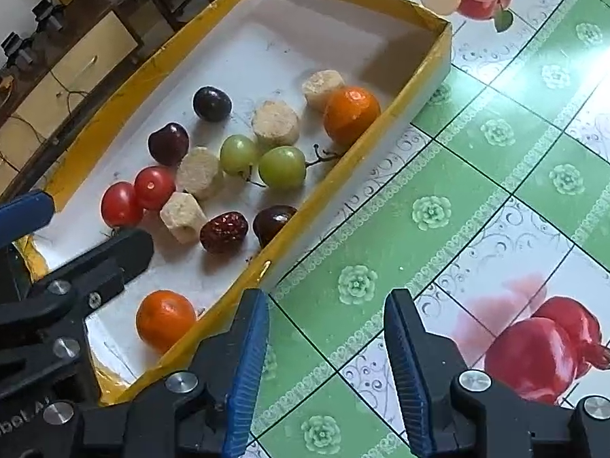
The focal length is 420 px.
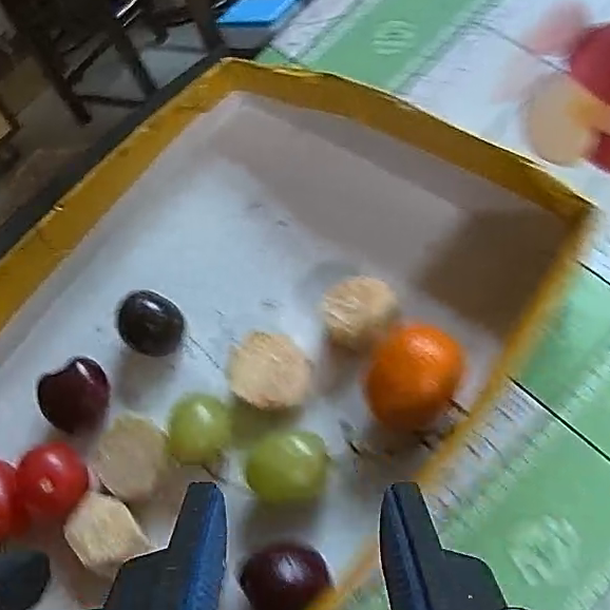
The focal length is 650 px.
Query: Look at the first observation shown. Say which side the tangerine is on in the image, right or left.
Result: left
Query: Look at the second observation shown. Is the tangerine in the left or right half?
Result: right
